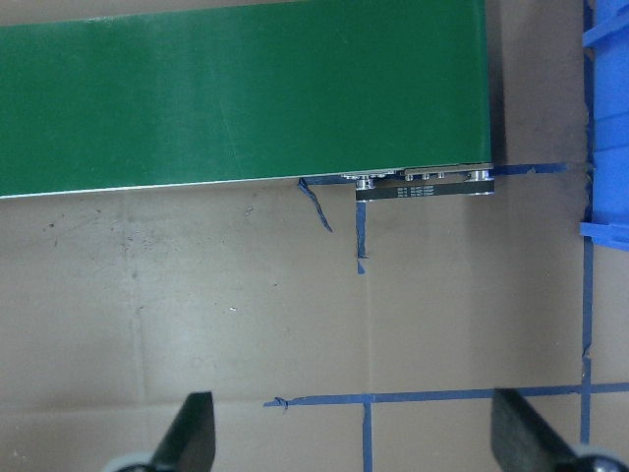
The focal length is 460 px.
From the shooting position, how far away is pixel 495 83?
463 millimetres

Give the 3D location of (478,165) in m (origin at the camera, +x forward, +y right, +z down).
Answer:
(0.399, 0.141, -0.061)

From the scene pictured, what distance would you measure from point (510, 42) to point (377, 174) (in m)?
0.204

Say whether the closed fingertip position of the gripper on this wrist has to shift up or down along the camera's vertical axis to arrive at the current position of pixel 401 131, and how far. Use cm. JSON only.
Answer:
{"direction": "up", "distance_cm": 14.9}

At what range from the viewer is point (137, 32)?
1.309 ft

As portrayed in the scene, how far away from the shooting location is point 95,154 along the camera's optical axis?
16.08 inches

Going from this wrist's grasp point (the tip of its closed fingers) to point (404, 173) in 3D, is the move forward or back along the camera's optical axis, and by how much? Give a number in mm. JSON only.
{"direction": "forward", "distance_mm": 244}

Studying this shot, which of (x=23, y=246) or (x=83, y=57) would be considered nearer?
(x=83, y=57)

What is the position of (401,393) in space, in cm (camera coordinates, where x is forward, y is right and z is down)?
(49.6, 9.2, 17.1)

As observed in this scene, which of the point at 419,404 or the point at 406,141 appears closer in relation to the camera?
the point at 406,141

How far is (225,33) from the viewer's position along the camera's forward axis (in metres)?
0.398

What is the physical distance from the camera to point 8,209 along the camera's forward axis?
0.484 meters

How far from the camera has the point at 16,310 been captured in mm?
495

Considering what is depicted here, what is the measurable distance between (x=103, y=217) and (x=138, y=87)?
154 mm

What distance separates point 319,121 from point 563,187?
0.875 feet

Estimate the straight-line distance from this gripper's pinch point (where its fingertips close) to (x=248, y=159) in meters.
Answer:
0.285

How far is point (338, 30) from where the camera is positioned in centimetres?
39.6

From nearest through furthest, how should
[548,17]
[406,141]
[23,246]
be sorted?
[406,141], [548,17], [23,246]

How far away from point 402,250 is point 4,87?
405 millimetres

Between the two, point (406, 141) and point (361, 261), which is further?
point (361, 261)

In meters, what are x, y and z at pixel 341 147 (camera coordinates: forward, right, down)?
(0.403, 0.022, -0.078)

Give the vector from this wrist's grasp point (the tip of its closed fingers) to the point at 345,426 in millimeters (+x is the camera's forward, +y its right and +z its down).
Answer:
(340, 20, 151)

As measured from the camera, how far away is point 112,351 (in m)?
0.498

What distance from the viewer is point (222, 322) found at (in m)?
0.492

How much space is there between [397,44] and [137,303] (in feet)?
1.206

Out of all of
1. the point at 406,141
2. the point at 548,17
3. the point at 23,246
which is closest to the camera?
the point at 406,141

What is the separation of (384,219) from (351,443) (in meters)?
0.249
